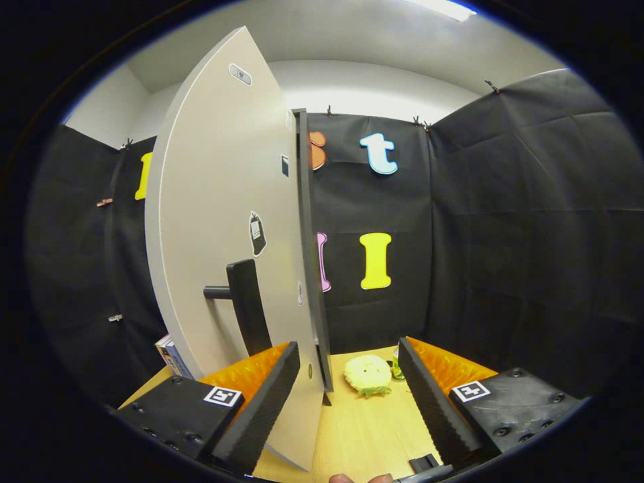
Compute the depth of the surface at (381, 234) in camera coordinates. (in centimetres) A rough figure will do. 104 cm
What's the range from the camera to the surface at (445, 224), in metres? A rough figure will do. 0.98 m
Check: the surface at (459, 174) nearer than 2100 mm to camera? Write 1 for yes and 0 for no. 1
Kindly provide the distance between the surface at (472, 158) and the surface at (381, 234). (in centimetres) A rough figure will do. 62 cm
